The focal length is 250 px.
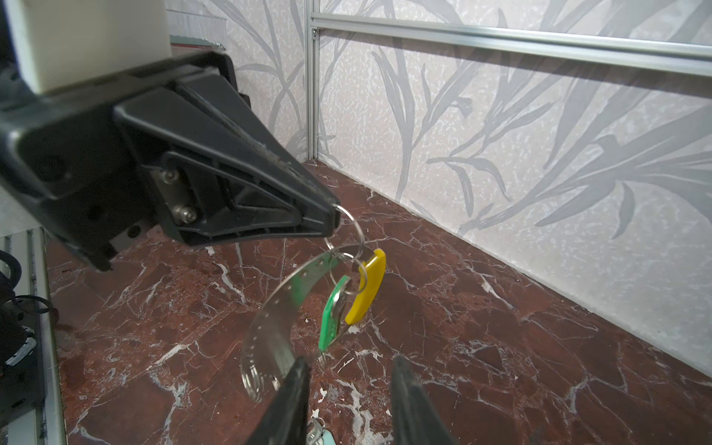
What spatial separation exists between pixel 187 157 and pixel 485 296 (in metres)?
0.54

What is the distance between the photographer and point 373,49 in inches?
25.92

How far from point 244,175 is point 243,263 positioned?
453 millimetres

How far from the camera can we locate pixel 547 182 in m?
0.50

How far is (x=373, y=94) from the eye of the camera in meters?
0.71

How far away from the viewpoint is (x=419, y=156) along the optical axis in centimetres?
67.6

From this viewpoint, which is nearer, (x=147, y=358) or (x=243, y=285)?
(x=147, y=358)

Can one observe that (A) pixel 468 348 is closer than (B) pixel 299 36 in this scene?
Yes

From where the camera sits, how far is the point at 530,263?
56.6 cm

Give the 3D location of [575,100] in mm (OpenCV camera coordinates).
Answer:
(395, -200, 432)

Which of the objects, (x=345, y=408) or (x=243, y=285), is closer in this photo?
(x=345, y=408)

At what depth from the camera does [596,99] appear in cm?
41.5

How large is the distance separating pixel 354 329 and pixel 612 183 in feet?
1.66

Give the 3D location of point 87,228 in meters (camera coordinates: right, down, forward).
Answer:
(-0.098, 0.001, 0.094)

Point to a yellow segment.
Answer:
(368, 288)

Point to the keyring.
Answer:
(270, 320)

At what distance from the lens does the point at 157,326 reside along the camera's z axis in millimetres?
393

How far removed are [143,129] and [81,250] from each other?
0.05m

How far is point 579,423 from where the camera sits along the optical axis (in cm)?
33.7
